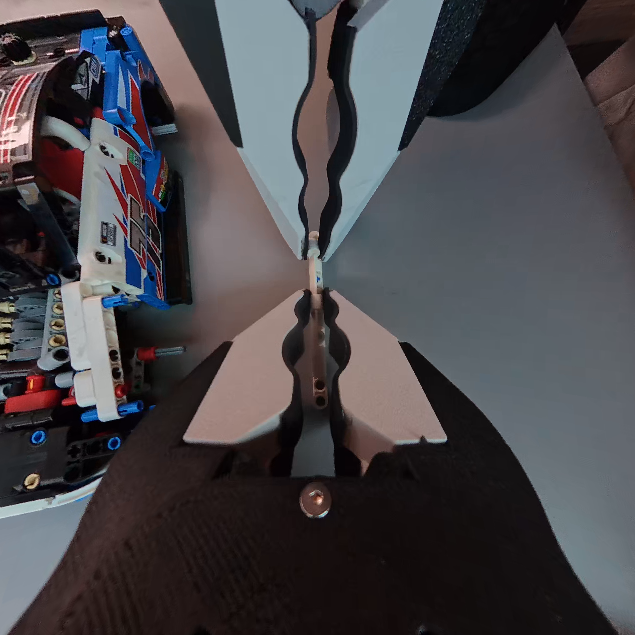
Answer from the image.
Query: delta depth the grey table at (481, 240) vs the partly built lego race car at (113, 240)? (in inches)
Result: Estimated 1.5 inches.
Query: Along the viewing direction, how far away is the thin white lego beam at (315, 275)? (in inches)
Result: 5.8 inches from the camera.
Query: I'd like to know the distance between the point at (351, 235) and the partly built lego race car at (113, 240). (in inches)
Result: Best guess: 5.0 inches.
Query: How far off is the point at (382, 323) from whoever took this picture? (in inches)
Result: Roughly 6.0 inches.
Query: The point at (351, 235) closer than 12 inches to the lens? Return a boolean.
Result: true
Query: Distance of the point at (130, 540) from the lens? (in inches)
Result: 1.8 inches.
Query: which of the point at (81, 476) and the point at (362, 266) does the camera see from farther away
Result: The point at (362, 266) is the more distant one.
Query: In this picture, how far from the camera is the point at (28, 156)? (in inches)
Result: Maybe 4.2 inches.
